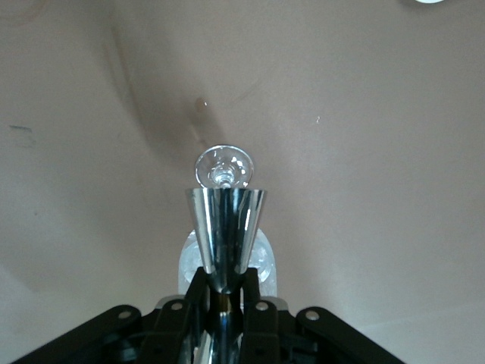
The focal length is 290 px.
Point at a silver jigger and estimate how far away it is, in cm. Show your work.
Location: (224, 212)
Endpoints: (226, 188), (226, 293)
Apparent size = 293 - 188 = 105 px
True size ≈ 4.9 cm
Distance = focal length · true size / apparent size = 290 · 4.9 / 105 = 13.5 cm
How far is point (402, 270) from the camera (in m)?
0.494
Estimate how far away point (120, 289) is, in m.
0.467
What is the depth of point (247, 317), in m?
0.110
